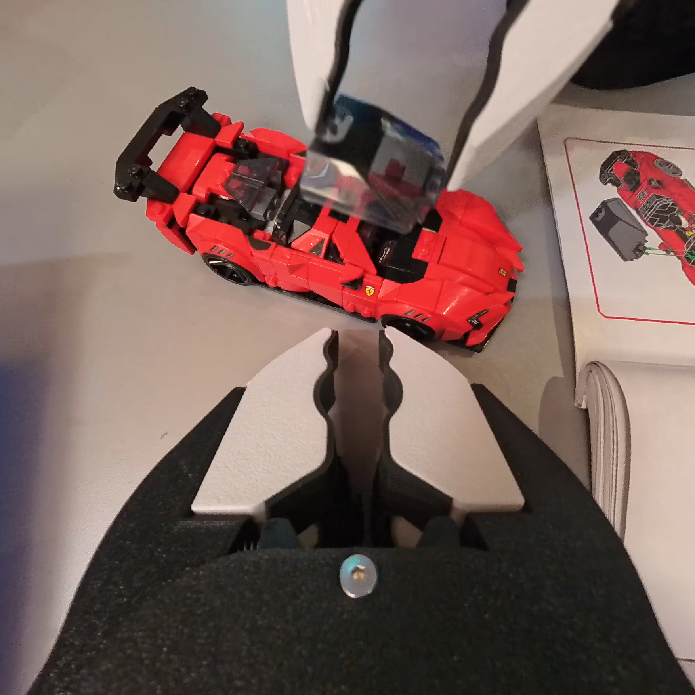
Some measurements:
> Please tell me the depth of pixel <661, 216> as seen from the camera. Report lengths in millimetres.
approx. 173 mm
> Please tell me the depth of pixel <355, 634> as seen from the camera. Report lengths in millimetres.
approx. 43 mm
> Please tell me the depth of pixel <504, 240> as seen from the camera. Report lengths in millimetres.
approx. 144 mm
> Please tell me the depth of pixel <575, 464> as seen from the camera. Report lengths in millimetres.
approx. 135 mm
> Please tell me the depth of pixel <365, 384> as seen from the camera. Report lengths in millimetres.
approx. 148 mm
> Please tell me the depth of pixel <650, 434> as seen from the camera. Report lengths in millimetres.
approx. 113 mm
